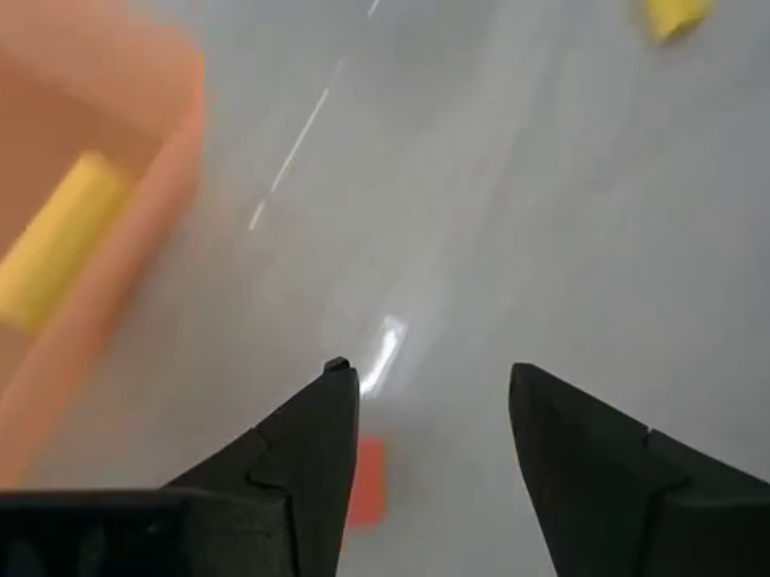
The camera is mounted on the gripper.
How deep is the yellow block at column 26, row 287 relative to the fingertips, in the gripper's pointing direction?
[A] 1.5 cm
[B] 7.4 cm
[C] 0.7 cm
[D] 3.4 cm
B
Relative to my fingertips, how far to the side is the yellow block at column 26, row 287?
[A] left 13.8 cm
[B] right 13.8 cm
A
